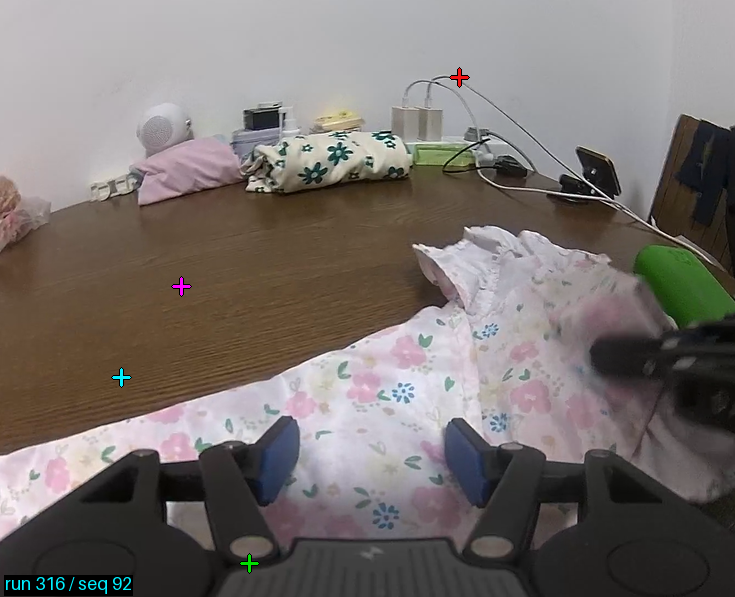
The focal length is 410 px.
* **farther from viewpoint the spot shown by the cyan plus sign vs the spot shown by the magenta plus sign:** The spot shown by the magenta plus sign.
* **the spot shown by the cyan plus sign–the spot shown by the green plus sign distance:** 7 inches.
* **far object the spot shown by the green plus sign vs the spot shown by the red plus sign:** The spot shown by the red plus sign.
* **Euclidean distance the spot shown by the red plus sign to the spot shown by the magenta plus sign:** 26 inches.
